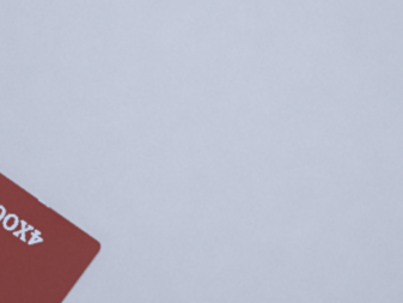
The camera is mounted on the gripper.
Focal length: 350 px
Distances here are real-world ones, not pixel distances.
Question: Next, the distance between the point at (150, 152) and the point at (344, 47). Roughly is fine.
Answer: 9 cm

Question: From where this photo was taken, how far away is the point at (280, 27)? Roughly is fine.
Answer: 15 cm

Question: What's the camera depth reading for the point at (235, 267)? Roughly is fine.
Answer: 16 cm

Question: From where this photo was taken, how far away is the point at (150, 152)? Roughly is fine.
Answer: 15 cm

